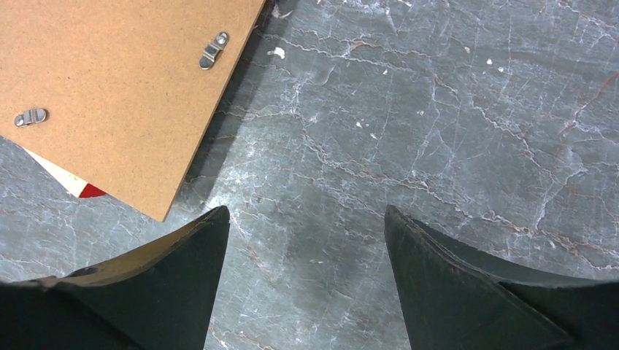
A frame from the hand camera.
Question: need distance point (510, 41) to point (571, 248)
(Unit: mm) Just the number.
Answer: 114

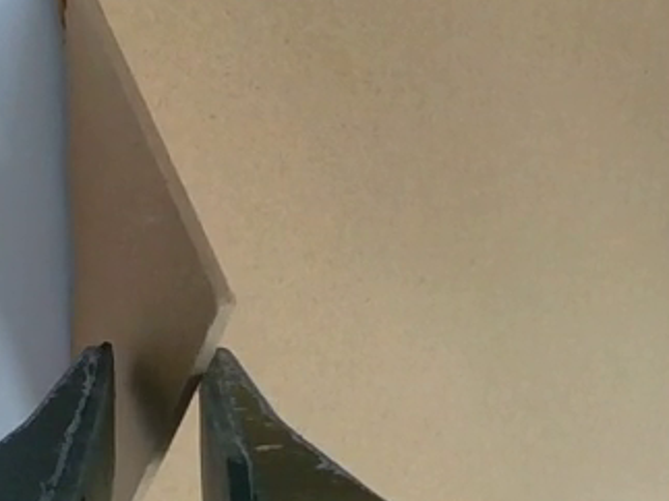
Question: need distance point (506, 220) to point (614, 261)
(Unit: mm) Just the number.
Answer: 83

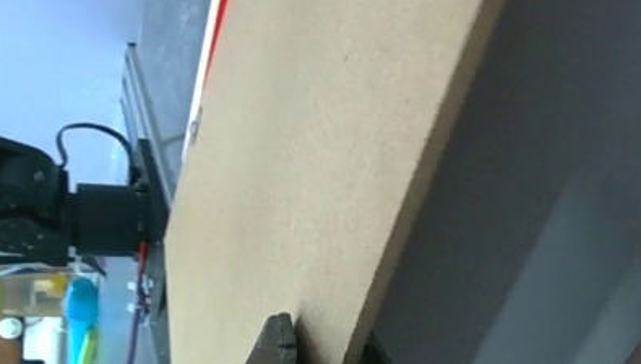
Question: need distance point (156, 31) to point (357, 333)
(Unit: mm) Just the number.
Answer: 607

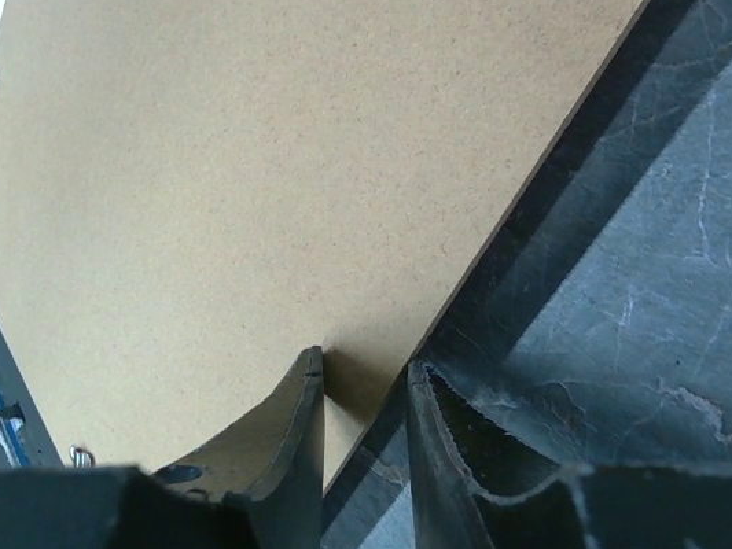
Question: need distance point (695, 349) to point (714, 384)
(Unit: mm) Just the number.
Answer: 8

